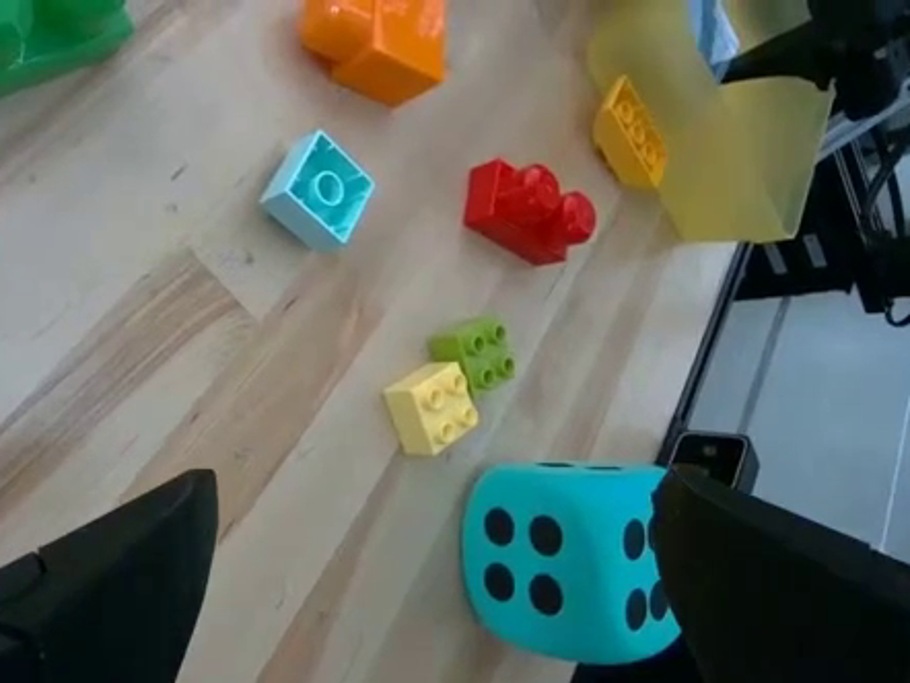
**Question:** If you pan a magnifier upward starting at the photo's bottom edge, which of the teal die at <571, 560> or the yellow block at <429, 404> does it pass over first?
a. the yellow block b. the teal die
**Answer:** b

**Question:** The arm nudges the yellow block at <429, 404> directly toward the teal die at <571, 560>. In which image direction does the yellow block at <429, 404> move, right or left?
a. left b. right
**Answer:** b

